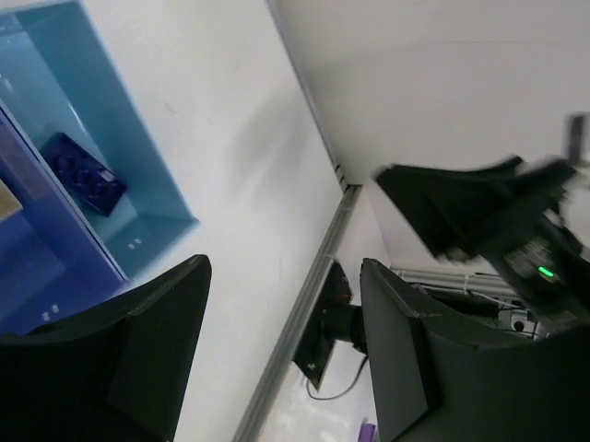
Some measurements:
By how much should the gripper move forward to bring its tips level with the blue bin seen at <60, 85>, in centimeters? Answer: 17 cm
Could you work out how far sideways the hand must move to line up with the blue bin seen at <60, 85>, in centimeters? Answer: left by 17 cm
